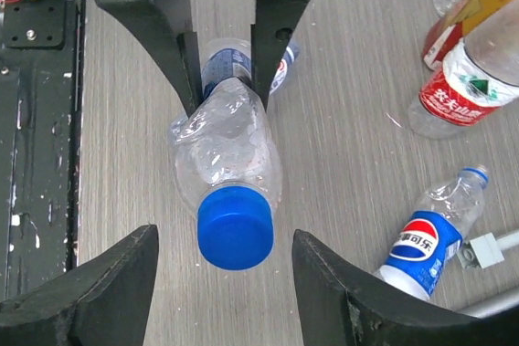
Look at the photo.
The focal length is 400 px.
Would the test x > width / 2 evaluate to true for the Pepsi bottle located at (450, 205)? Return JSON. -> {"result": "yes"}
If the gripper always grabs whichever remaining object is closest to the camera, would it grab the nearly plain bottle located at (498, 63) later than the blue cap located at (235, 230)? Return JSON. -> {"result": "yes"}
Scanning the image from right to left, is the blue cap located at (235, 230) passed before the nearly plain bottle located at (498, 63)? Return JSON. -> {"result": "no"}
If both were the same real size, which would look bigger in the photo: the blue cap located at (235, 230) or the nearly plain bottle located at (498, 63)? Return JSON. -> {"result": "the blue cap"}
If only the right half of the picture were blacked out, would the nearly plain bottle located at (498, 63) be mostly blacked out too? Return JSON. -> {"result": "yes"}
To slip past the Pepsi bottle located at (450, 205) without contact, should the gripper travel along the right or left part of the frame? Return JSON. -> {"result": "left"}
